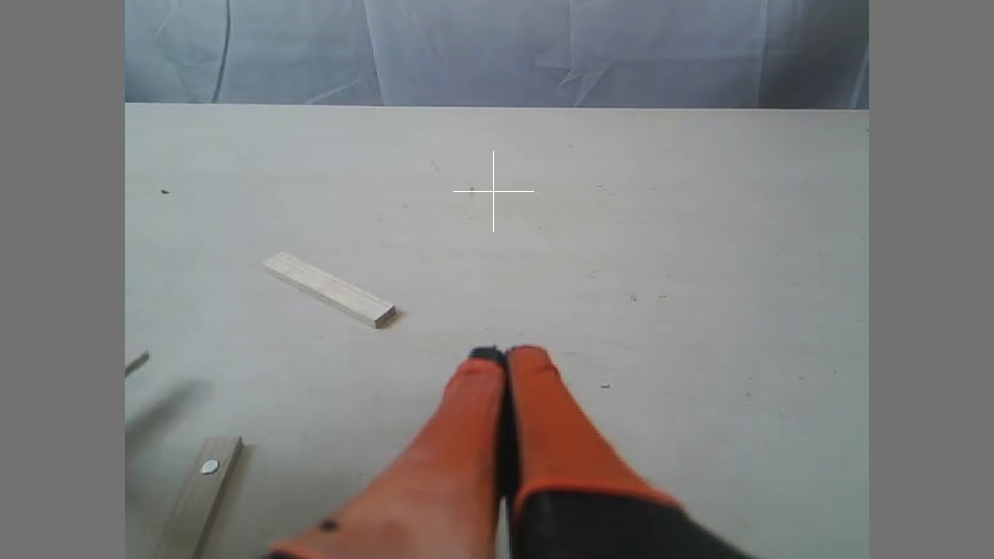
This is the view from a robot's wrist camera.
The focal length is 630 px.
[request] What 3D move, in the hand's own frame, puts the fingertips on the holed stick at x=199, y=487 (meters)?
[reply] Left: 0.146m; down: 0.151m; forward: 0.141m
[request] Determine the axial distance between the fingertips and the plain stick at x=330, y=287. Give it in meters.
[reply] 0.274m
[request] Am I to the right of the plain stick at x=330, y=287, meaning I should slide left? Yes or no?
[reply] Yes
